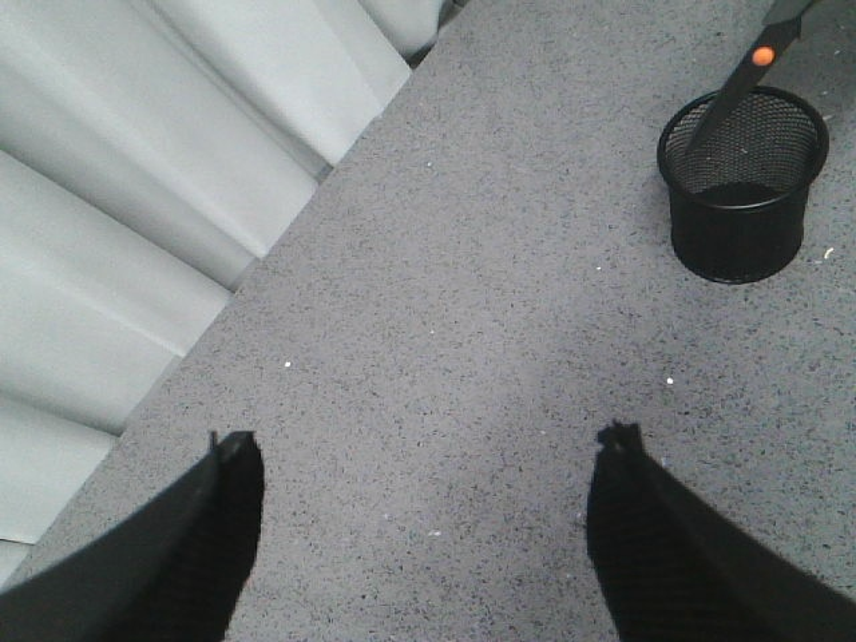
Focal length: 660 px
the scissors at (783,20) relative to the jaws, all three axes please
17.9 cm to the right, then 8.3 cm up, then 25.5 cm forward.
